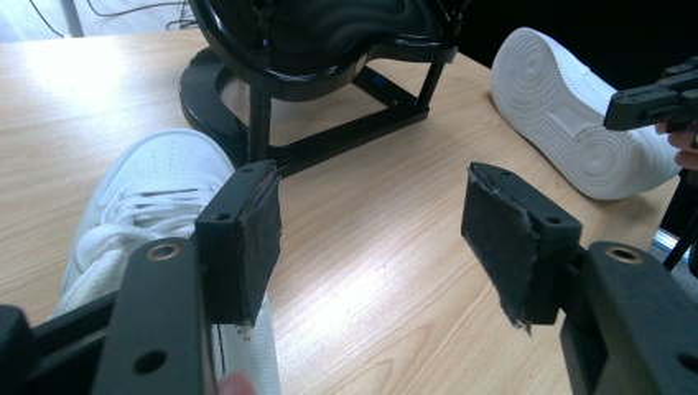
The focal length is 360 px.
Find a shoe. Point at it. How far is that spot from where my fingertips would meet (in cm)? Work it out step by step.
Where the fingertips would meet: pixel (380, 203), depth ≈ 11.2 cm
Shoe: pixel (550, 96), depth ≈ 44.3 cm
Ahead = object depth − fingertip depth = 44.3 − 11.2 = 33.1 cm
Right of the fingertips ≈ 24.2 cm
Down from the fingertips ≈ -12.9 cm
Total distance = √(ahead² + right² + down²) = √(33.1² + 24.2² + (-12.9)²) = 43.0 cm
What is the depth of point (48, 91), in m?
0.340
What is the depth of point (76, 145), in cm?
29.9
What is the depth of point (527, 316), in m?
0.084
